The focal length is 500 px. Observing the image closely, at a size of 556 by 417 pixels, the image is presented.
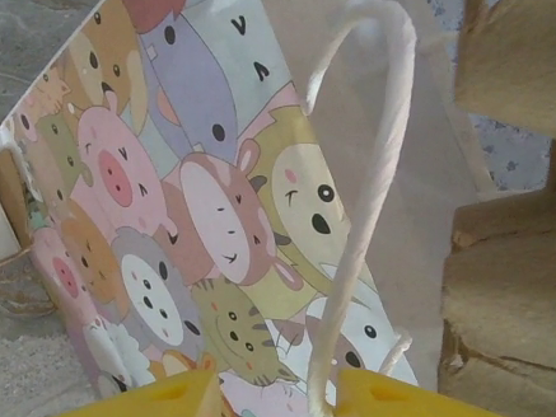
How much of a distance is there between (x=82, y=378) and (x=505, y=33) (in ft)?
1.109

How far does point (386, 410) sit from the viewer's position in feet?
0.236

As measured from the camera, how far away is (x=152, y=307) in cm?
24.5

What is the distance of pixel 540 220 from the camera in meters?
0.152

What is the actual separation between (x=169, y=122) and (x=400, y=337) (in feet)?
0.360

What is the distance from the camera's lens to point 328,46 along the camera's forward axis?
6.11 inches

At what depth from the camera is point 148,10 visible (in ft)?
0.559

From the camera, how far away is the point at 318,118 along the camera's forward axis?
0.150 metres

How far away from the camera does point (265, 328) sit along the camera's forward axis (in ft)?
0.634

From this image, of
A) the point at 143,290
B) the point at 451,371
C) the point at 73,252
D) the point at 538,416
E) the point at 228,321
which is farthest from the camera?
the point at 73,252

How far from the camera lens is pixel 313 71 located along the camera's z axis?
151 mm

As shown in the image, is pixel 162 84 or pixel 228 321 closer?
pixel 162 84

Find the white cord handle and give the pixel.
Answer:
(384, 164)

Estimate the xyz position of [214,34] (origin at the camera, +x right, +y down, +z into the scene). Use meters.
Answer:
(-0.020, -0.054, 0.155)

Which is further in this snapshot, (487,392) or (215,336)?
(215,336)

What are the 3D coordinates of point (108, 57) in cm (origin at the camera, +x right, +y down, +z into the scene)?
(-6.6, -5.9, 19.4)

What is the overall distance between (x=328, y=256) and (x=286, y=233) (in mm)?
17

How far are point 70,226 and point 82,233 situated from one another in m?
0.013
